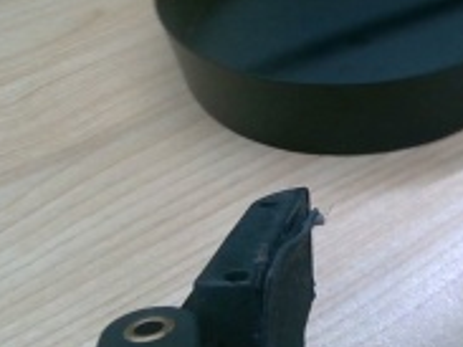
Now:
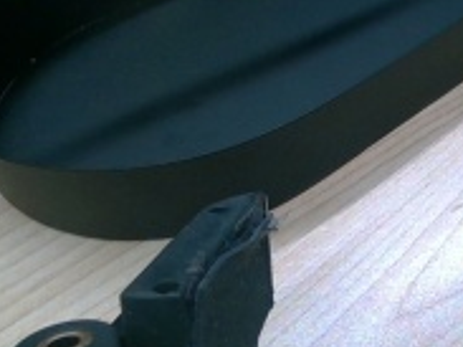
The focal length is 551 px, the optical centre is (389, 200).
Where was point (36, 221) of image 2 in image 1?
[230, 130]
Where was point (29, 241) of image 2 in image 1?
[225, 145]
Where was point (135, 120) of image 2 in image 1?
[311, 51]
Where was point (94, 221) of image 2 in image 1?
[286, 132]
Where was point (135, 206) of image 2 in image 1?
[326, 121]
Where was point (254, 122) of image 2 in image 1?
[419, 62]
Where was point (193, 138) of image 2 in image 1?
[364, 71]
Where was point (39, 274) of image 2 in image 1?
[235, 174]
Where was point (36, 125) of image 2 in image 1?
[225, 48]
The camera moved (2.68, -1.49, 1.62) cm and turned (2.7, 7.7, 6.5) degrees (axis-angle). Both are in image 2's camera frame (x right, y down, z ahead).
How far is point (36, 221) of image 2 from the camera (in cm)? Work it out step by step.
In image 1: (230, 130)
Lens distortion: small
With the camera's turn undone = (230, 130) rotated by (-2.7, -7.7, -6.5) degrees = (141, 177)
Shift in x = 141 - 36 = 105 px
Pixels from centre = 141 - 389 = -248 px
Depth = (focal length · move right - pixels from centre · move ahead) / shift = (551 · 2.68 - (-248) · 1.62) / 105 = (1476.68 - (-401.76)) / 105 = 1878.44 / 105 = 17.9 cm
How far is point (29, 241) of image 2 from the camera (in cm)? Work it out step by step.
In image 1: (225, 145)
Lens distortion: too large to triangulate
Estimated depth ≈ 17.0 cm
